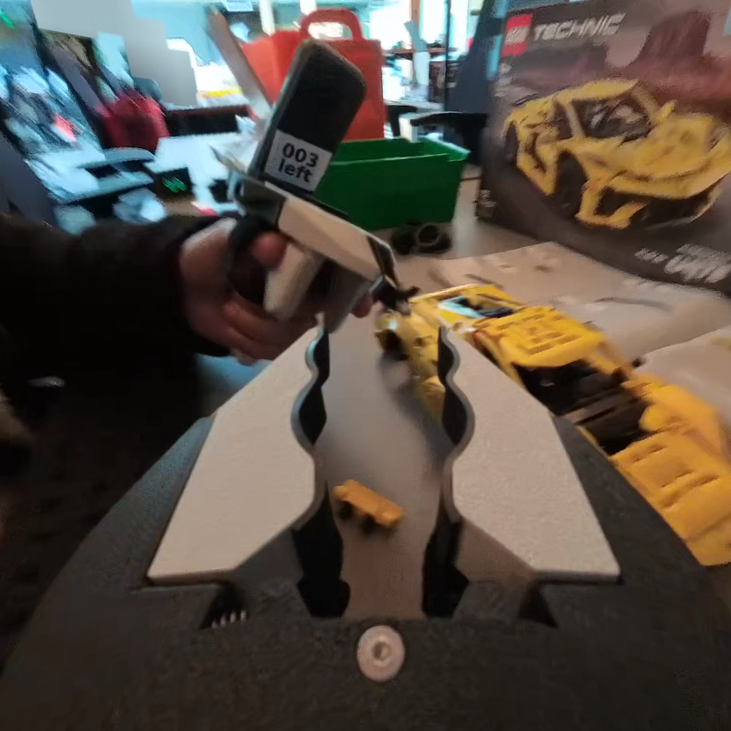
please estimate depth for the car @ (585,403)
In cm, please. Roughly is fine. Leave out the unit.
23
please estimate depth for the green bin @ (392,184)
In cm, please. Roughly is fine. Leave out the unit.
61
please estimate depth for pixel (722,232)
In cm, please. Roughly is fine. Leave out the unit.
39
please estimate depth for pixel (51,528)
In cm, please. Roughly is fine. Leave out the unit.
22
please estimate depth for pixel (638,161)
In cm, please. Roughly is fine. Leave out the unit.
44
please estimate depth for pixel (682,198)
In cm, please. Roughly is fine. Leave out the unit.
41
